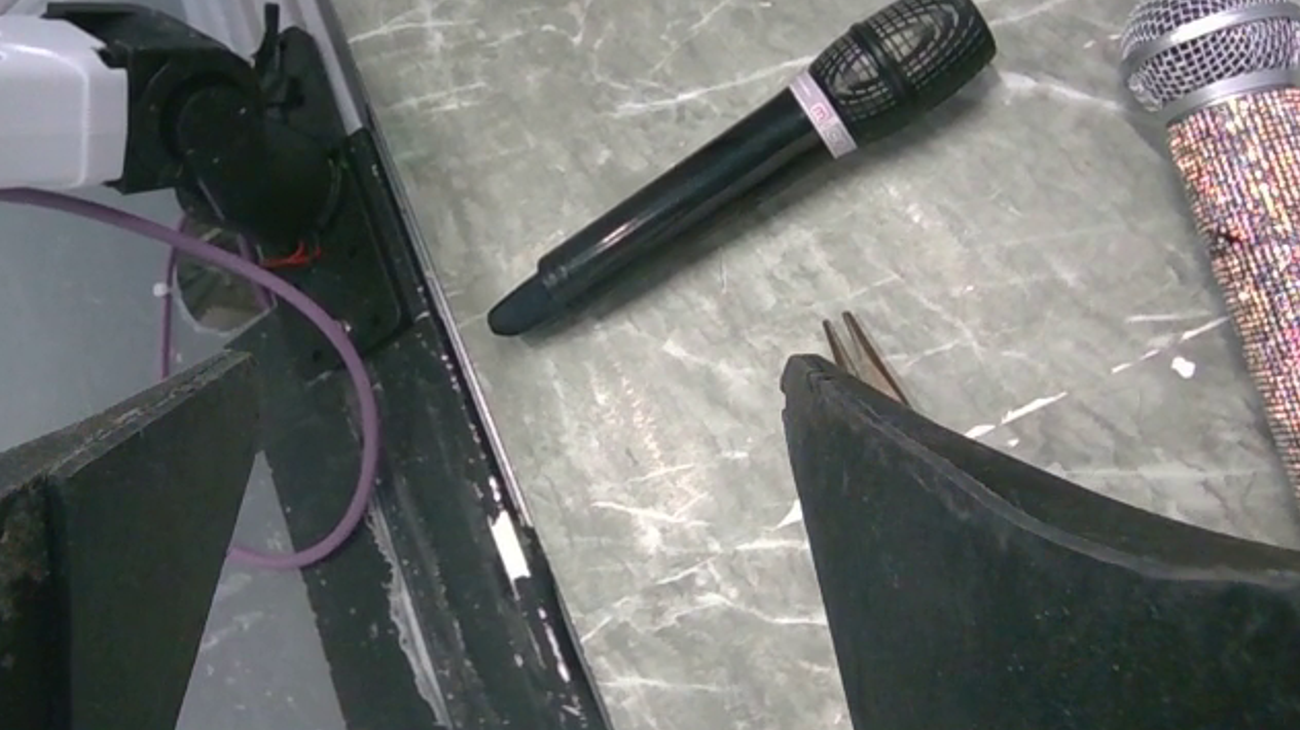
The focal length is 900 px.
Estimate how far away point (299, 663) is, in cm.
43.8
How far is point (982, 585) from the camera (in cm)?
8.0
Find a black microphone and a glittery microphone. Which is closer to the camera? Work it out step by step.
Black microphone: pixel (918, 48), depth ≈ 33.2 cm
Glittery microphone: pixel (1216, 27), depth ≈ 28.0 cm
Depths: 28.0 < 33.2
Closer to the camera: glittery microphone
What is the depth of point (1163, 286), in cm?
31.5
